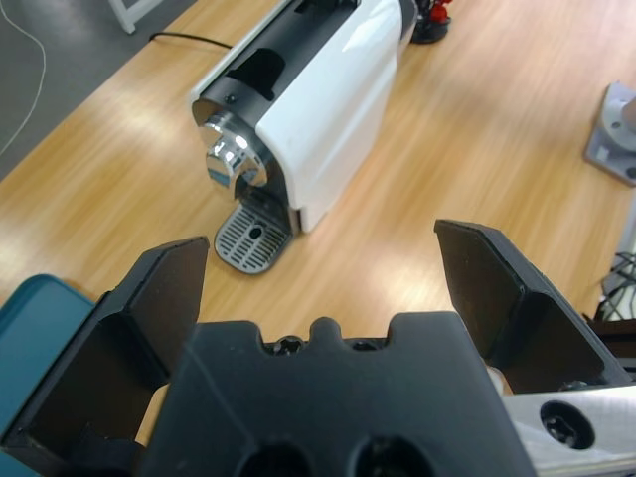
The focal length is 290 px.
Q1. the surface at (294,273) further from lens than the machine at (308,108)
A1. yes

